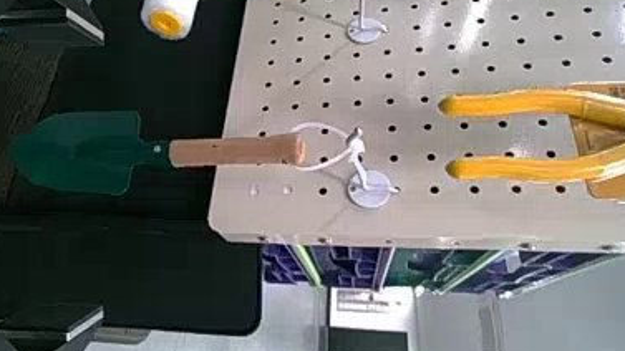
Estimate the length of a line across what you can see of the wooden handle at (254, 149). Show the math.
Real size ≈ 8.9 cm
Endpoints: (169, 153), (303, 148)
Size in pixels = √((303 − 169)² + (153 − 148)²) = 134 px
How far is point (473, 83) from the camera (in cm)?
31.2
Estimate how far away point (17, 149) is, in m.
0.254
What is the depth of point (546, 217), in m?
0.253
